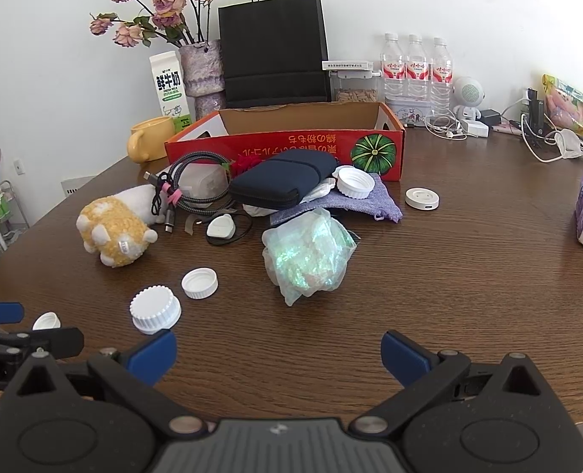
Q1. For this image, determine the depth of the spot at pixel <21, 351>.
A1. 109 mm

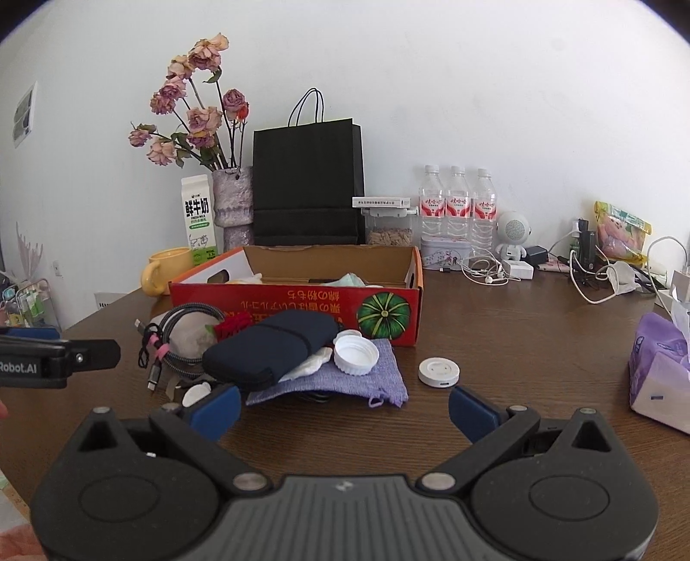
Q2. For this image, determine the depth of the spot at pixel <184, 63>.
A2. 504 mm

